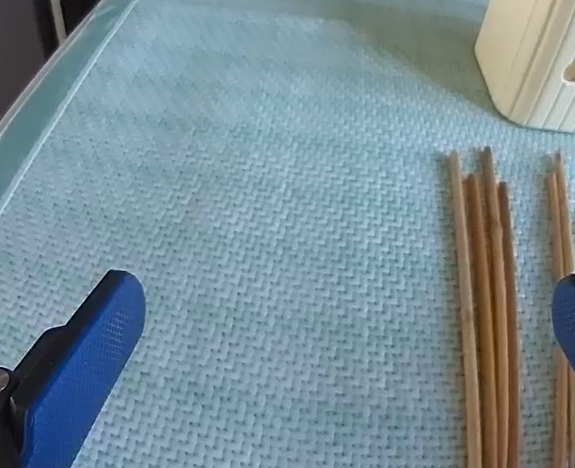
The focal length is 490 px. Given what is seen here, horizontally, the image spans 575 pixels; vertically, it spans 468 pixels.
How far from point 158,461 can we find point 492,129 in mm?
315

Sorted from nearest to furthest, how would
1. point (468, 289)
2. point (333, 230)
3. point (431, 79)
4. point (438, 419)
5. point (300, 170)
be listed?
point (438, 419) < point (468, 289) < point (333, 230) < point (300, 170) < point (431, 79)

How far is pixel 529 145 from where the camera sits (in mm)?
333

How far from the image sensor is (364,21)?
1.413 ft

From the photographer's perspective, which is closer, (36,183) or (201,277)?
(201,277)

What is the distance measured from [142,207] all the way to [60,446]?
0.215m

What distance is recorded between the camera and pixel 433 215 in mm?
289

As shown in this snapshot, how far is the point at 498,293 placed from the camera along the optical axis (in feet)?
0.816

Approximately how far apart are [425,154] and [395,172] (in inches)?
1.19

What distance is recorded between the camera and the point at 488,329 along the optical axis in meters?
0.236

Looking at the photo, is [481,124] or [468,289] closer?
[468,289]

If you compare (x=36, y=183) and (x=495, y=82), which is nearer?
(x=36, y=183)

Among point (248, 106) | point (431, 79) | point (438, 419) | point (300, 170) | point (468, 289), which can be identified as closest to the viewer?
point (438, 419)

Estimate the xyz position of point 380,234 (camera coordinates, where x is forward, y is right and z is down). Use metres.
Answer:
(0.279, 0.053, 0.001)

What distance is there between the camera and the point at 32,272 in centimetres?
24.6

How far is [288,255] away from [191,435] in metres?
0.111

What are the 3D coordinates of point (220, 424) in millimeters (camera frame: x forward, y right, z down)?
(208, -31, 86)

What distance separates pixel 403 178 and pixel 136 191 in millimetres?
167

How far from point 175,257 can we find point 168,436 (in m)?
0.098

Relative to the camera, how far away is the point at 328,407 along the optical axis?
0.215 meters

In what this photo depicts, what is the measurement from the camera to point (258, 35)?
401mm

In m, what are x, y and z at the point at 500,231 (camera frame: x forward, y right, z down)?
(0.275, 0.126, 0.002)

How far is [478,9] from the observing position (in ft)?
1.544
